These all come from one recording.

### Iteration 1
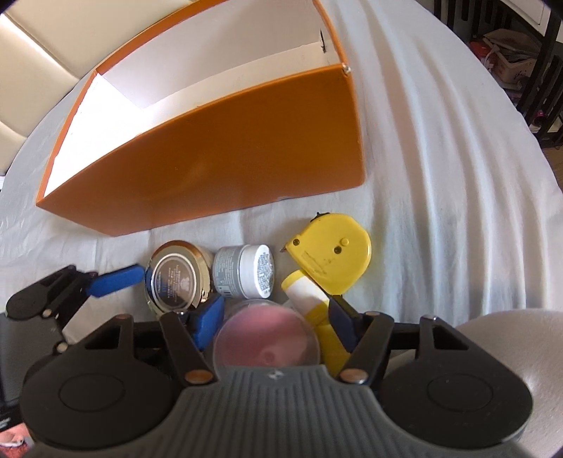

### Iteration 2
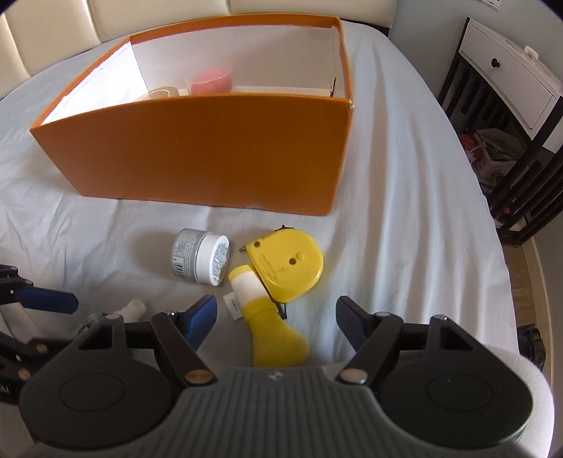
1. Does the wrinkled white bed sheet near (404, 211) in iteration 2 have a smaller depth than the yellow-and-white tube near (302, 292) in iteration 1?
No.
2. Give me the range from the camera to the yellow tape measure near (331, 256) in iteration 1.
16.9 cm.
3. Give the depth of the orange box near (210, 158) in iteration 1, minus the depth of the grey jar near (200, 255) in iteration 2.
-2.6 cm.
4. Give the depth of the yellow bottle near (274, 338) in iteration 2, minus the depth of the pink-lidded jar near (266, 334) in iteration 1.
4.1 cm.
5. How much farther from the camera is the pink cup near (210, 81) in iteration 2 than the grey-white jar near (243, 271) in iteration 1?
7.9 cm.
